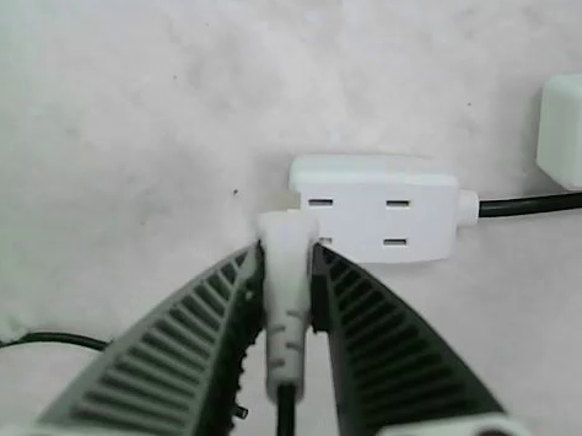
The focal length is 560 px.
> Suppose a robot must pull the white outlet block @ (x=384, y=209), not push it, so it lines up with the image centre. Which side of the white outlet block @ (x=384, y=209) should the gripper hold, right or left?
left
> Does the white outlet block @ (x=384, y=209) come after or before the image centre in a right-to-left scan?
before
